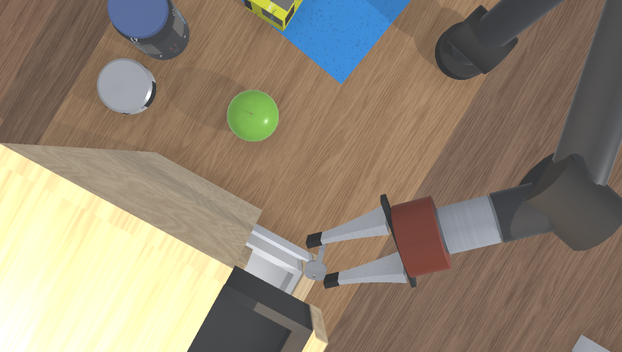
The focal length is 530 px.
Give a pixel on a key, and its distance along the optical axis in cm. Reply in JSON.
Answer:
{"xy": [317, 266], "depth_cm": 58.8}

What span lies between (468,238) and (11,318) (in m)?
0.40

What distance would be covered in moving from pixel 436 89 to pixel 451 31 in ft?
0.31

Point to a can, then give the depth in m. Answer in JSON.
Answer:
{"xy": [126, 86], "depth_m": 0.819}

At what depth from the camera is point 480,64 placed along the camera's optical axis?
30.33 inches

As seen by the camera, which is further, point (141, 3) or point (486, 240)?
point (141, 3)

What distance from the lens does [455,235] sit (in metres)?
0.52

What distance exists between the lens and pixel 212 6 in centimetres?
85.5

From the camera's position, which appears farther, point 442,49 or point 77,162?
point 442,49

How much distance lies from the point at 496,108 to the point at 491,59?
0.91 metres

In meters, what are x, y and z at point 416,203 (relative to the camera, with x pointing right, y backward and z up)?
(0.108, -0.541, -0.028)

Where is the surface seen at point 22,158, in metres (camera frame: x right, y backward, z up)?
(-0.214, -0.392, 0.013)

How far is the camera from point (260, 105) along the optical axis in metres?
0.79

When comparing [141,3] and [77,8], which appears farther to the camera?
[77,8]

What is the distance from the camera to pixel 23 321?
396mm

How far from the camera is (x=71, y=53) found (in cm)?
154.7

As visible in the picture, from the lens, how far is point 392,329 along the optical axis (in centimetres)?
161.3

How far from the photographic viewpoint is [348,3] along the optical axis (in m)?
0.86

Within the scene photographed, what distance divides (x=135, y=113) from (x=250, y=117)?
19.8cm
